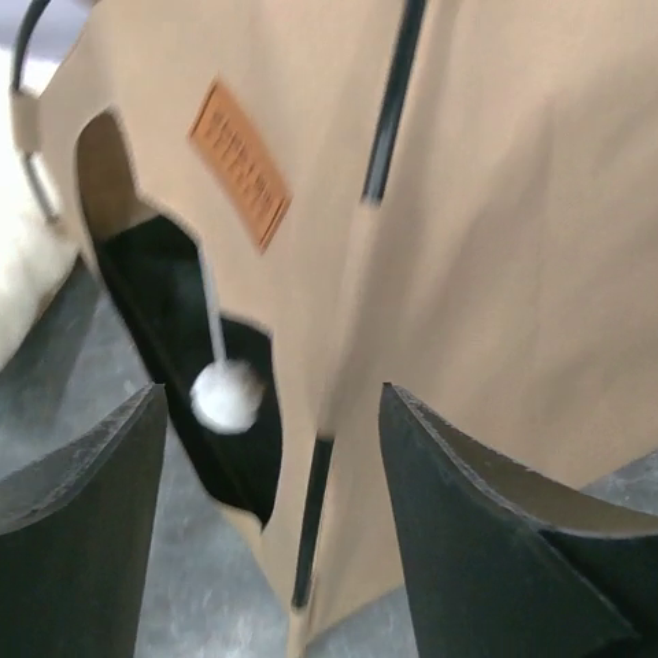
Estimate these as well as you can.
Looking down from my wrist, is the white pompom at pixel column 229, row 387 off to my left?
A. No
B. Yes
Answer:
B
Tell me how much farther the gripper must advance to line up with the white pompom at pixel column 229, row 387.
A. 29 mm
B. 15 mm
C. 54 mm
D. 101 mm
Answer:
D
